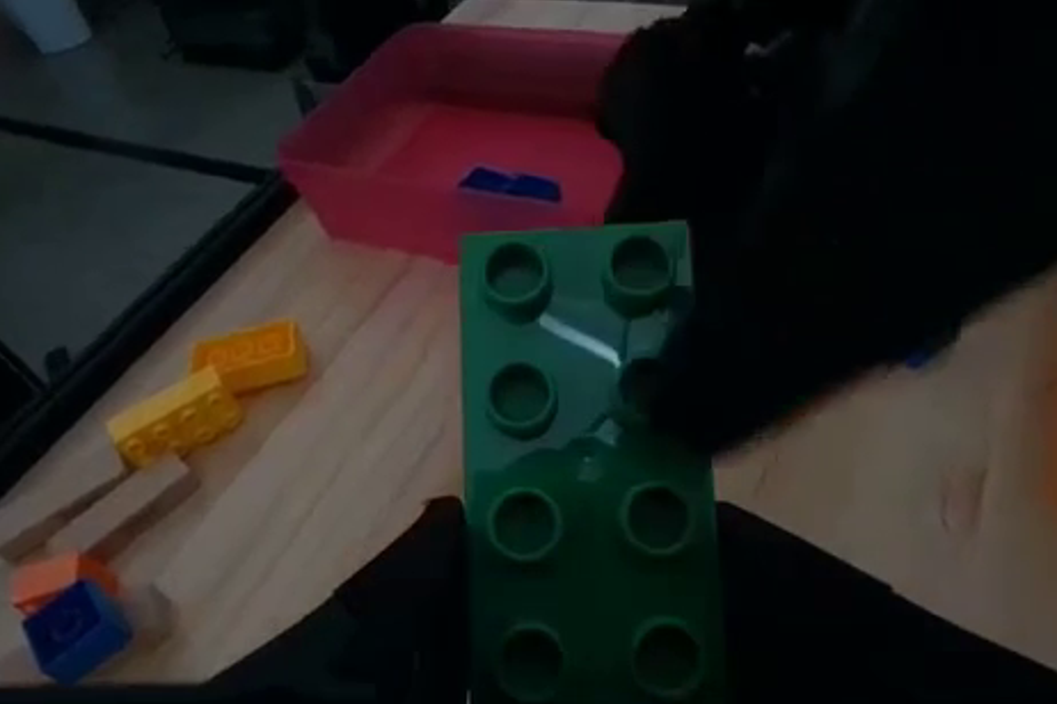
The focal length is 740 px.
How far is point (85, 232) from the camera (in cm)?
218.6
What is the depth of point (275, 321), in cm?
48.1
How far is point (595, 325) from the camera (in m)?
0.100
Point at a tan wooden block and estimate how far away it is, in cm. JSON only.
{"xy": [26, 520], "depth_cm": 39.1}
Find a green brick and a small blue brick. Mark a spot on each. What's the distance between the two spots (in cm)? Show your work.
Green brick: at (591, 494), depth ≈ 9.5 cm
Small blue brick: at (76, 632), depth ≈ 31.7 cm
Difference in the image plane ≈ 22.0 cm
Depth difference = 31.7 - 9.5 = 22.2 cm
Total distance = sqrt(difference in the image plane^2 + depth difference^2) = sqrt(22.0^2 + 22.2^2) = 31.3 cm
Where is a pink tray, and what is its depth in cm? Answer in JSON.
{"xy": [467, 97], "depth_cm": 59.2}
